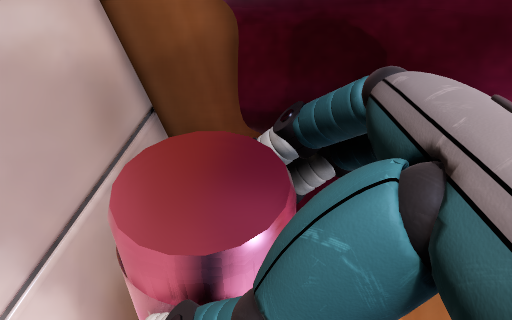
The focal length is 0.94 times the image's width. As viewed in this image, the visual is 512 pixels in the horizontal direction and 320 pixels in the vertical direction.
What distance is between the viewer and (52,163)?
172mm

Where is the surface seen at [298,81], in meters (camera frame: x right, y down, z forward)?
(0.014, -0.026, 0.163)

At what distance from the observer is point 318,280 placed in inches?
3.15

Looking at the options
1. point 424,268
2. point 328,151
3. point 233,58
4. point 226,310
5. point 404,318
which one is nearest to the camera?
point 424,268

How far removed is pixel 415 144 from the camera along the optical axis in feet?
0.281

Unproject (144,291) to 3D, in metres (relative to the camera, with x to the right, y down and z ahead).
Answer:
(-0.029, 0.035, 0.128)

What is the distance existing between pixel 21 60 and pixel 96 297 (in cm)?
9.5

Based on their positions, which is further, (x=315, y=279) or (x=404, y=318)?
(x=404, y=318)

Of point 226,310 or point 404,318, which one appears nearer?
point 226,310

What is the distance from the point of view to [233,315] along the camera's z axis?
9.6 centimetres

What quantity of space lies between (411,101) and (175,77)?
0.430 feet

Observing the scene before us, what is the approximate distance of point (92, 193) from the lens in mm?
193

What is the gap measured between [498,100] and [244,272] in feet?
0.224

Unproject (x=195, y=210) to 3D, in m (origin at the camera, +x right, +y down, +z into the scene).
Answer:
(-0.016, 0.013, 0.124)

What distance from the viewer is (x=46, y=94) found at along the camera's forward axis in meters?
0.169

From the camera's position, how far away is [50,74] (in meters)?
0.171

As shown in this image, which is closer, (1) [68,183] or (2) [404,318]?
(1) [68,183]

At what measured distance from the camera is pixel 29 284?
6.55 inches

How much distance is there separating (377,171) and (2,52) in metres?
0.129

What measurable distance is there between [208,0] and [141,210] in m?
0.087

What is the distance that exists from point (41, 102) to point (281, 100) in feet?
0.272

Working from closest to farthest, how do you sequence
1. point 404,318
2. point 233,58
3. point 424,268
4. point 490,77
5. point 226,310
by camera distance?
point 424,268, point 226,310, point 490,77, point 233,58, point 404,318

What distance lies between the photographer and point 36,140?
0.166 meters
